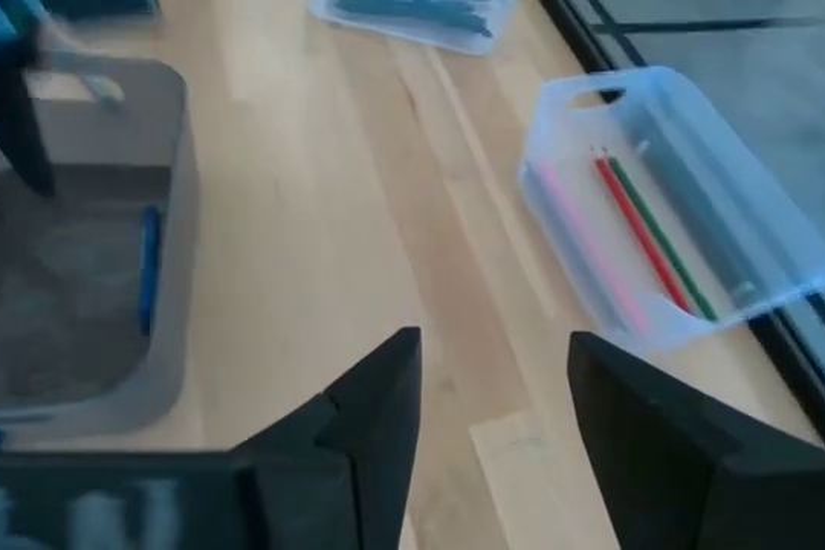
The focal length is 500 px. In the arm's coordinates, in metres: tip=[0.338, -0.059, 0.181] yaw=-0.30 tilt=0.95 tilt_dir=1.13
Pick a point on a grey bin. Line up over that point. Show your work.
Grey bin: pixel (64, 375)
Spot straight below the gripper: (393, 497)
Gap right in the image ≈ -0.179 m
Gap up in the image ≈ 0.052 m
Image right, in the arm's axes = (cos(yaw), sin(yaw)) = (cos(-0.30), sin(-0.30)) = (0.955, -0.296)
Image up, in the arm's axes = (-sin(yaw), cos(yaw)) = (0.296, 0.955)
Move = gap right × image right + gap up × image up = -0.179 × (0.955, -0.296) + 0.052 × (0.296, 0.955) = (-0.156, 0.103) m
New position = tip + move = (0.338, -0.059) + (-0.156, 0.103) = (0.182, 0.044) m
Length of the move = √((-0.156)² + 0.103²) = 0.187 m
Lined up before moving (within 0.02 m)? 0.187 ≥ 0.02, so no
